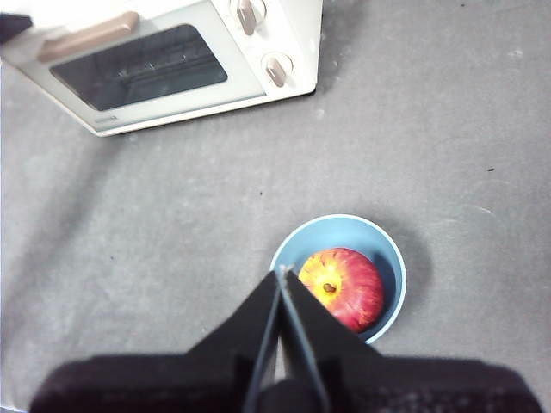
Distance from camera to the bowl near (344, 224): does it exceed 670 millimetres? True or false?
False
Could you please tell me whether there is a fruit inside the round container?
Yes, there is a red and yellow fruit inside it.
Compare the depth of point (243, 257) and point (108, 379); which is closer to the camera? Tell me briefly.
The closer one is point (108, 379).
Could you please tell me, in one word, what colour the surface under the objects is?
Grey
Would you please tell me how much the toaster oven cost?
I'm sorry, but I can't tell its price from the photo.
